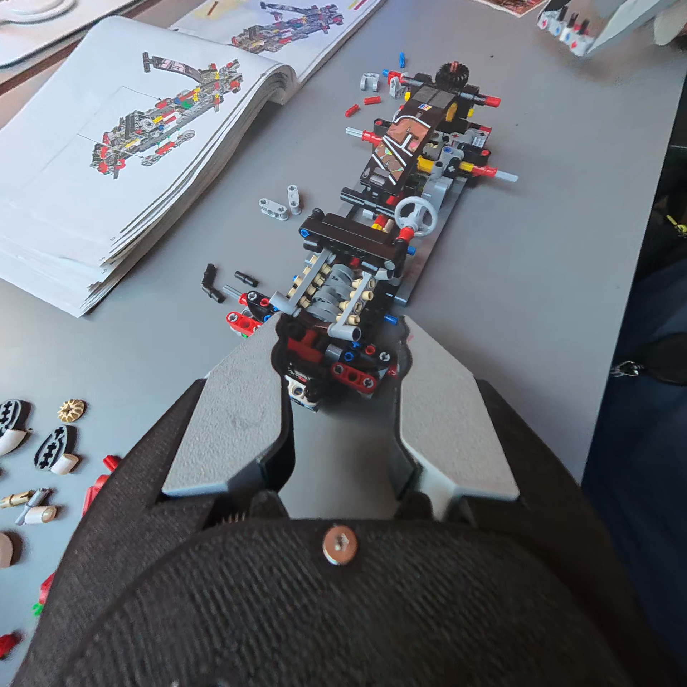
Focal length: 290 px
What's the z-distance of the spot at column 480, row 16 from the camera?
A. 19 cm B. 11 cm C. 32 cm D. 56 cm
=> C
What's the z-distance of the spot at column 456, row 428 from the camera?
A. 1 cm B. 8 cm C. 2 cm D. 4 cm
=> B
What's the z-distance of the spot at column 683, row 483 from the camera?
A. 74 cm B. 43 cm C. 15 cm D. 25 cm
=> C
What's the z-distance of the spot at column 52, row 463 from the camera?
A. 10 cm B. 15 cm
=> B
